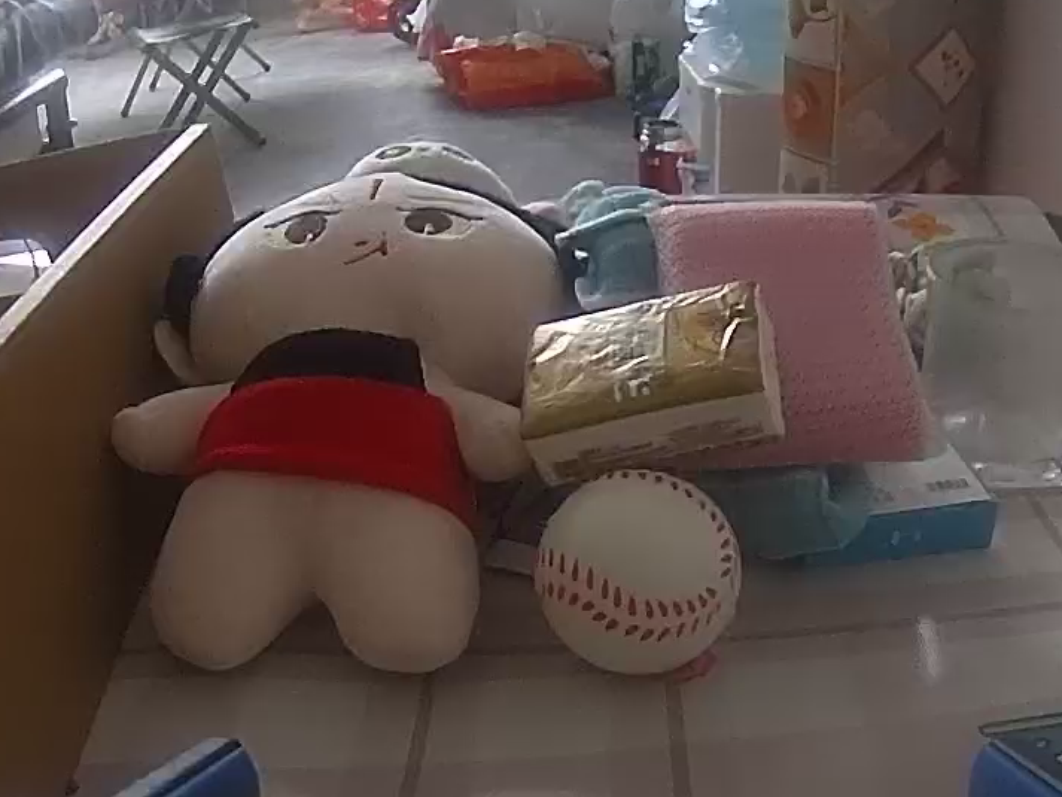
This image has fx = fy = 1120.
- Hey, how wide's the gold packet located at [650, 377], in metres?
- Roughly 0.073 metres
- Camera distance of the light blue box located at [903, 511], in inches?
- Roughly 14.3 inches
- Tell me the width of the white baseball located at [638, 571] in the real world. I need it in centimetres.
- Roughly 5.8 centimetres
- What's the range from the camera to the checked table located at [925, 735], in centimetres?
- Roughly 28.8 centimetres
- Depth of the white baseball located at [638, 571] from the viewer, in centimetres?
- Roughly 30.0 centimetres
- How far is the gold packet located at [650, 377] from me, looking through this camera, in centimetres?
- Roughly 31.5 centimetres
